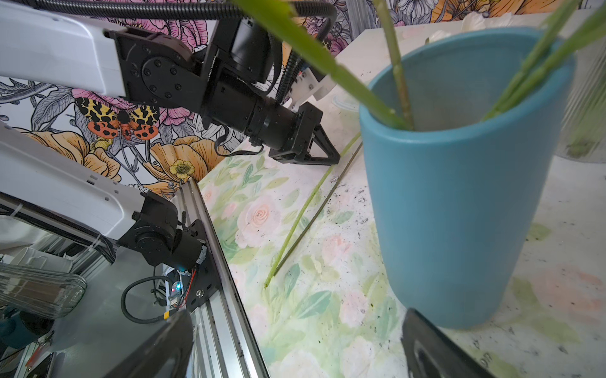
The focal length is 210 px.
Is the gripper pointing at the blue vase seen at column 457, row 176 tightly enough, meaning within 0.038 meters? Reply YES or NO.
NO

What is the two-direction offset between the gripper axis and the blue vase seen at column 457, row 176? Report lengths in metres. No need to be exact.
right 0.06, then up 0.06

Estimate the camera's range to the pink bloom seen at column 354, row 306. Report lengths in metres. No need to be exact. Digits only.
0.26

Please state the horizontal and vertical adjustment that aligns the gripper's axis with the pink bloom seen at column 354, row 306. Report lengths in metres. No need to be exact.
right 0.07, then down 0.14

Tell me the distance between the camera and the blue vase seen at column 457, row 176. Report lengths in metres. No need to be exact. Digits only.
0.08

